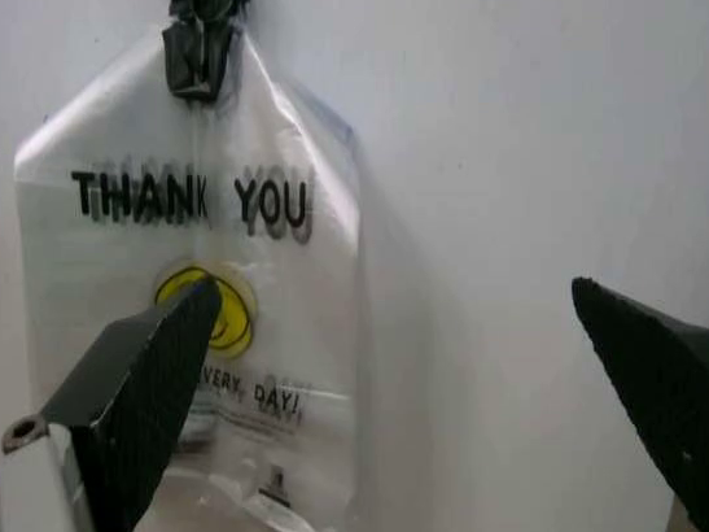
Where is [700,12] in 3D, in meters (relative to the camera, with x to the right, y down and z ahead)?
(0.309, -0.169, 0.383)

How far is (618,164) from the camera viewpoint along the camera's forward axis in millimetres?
406

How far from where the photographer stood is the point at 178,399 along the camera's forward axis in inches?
3.78

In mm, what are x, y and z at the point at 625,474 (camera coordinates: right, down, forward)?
(293, 169, 452)

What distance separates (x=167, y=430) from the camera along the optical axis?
0.091 m

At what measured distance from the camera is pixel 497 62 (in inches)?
15.79

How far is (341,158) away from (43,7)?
1.066 feet

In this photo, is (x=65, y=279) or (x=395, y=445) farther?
(x=395, y=445)

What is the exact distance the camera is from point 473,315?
437mm

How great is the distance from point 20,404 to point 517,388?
1.865 ft

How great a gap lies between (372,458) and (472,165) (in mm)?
257

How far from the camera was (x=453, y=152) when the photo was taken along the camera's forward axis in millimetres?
416

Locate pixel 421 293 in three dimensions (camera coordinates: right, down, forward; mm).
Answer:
(69, 22, 437)

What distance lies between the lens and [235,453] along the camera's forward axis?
430 millimetres

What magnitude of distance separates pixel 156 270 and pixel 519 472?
16.32 inches

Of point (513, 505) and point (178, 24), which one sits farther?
point (513, 505)

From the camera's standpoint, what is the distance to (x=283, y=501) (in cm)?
40.3

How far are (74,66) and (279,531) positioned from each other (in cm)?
40.4

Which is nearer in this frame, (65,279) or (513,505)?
(65,279)

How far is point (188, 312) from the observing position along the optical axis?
0.338ft

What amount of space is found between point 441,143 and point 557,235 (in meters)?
0.135
